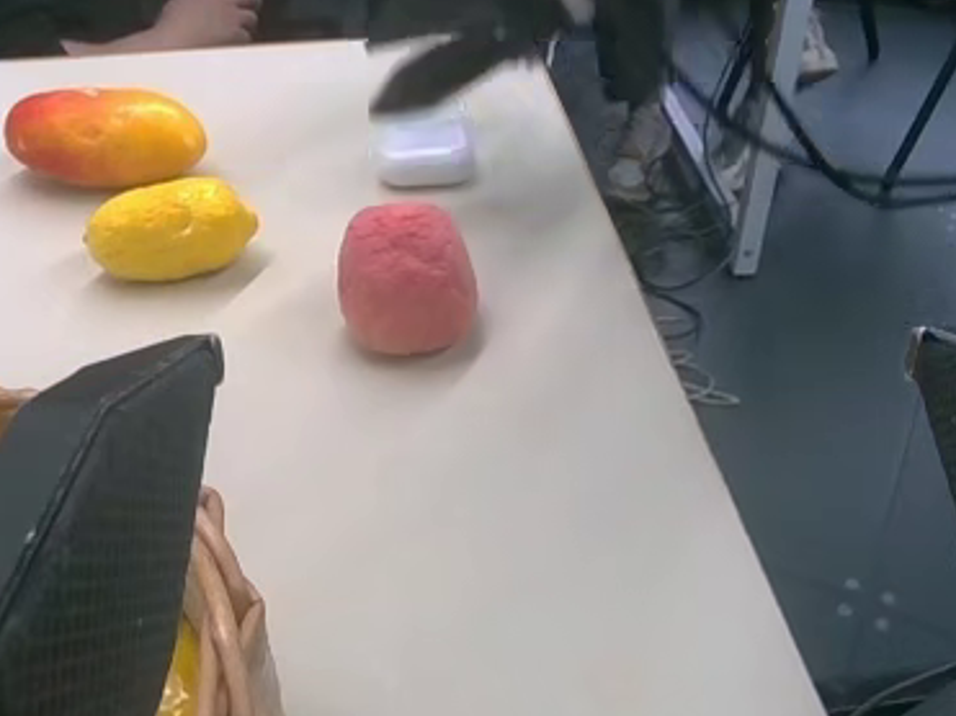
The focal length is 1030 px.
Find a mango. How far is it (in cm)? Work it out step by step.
Position in the image: (99, 140)
Edge pixels: (6, 137), (204, 137)
Apparent span = 204 - 6 = 198 px
True span: about 11.4 cm
Depth = focal length * true span / apparent span = 1030 * 11.4 / 198 = 59.3 cm
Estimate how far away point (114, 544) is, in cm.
7.3
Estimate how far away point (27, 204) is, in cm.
57.7
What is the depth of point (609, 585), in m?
0.357
